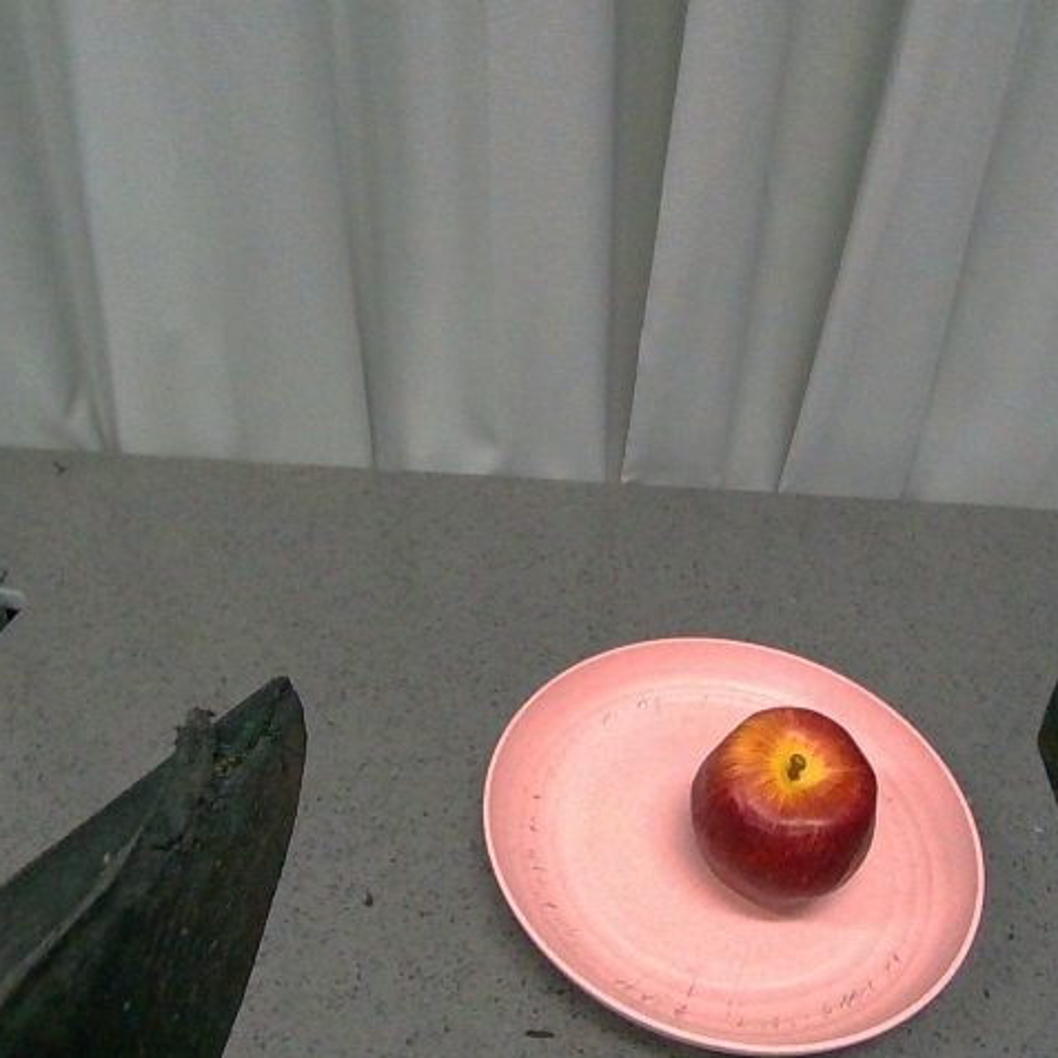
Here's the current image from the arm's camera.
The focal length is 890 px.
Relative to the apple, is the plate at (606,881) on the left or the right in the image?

Left.

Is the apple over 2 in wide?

Yes.

